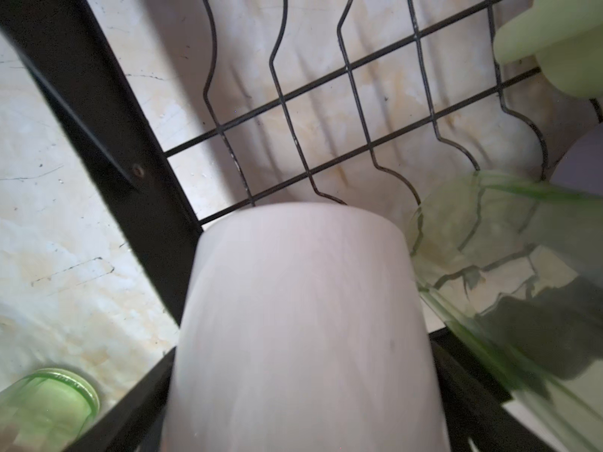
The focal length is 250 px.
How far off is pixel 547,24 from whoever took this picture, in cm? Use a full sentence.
Pixel 547,24 sits 9.3 centimeters from the camera.

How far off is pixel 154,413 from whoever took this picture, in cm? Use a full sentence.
Pixel 154,413 sits 7.1 centimeters from the camera.

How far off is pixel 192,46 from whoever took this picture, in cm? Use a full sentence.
Pixel 192,46 sits 13.2 centimeters from the camera.

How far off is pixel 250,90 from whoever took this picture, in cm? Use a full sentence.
Pixel 250,90 sits 13.6 centimeters from the camera.

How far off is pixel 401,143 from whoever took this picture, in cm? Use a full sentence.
Pixel 401,143 sits 14.5 centimeters from the camera.

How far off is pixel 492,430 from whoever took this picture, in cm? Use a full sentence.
Pixel 492,430 sits 6.2 centimeters from the camera.

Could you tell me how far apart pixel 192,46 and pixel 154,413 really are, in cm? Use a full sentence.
The actual distance between pixel 192,46 and pixel 154,413 is close to 15.1 centimeters.

